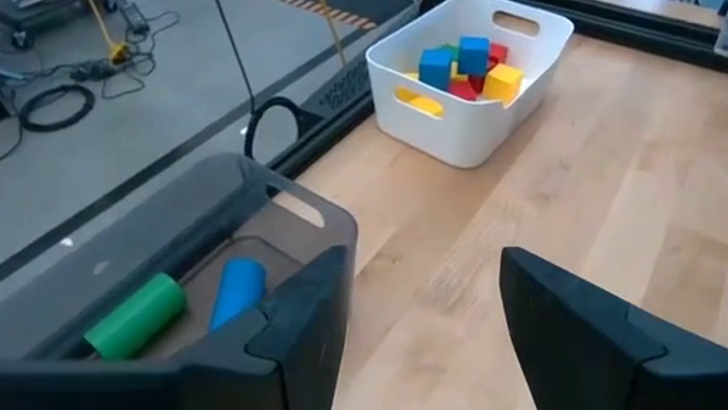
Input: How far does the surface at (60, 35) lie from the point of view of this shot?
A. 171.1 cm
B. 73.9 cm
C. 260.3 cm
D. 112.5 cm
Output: C
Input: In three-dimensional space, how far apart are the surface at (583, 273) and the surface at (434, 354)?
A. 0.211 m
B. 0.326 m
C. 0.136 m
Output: C
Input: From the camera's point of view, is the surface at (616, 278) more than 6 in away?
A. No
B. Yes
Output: B
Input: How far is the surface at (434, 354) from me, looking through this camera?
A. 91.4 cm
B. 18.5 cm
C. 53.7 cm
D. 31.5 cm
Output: D
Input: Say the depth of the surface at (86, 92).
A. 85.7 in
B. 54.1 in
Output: A
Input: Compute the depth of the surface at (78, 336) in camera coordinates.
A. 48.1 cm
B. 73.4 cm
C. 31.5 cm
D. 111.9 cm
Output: C
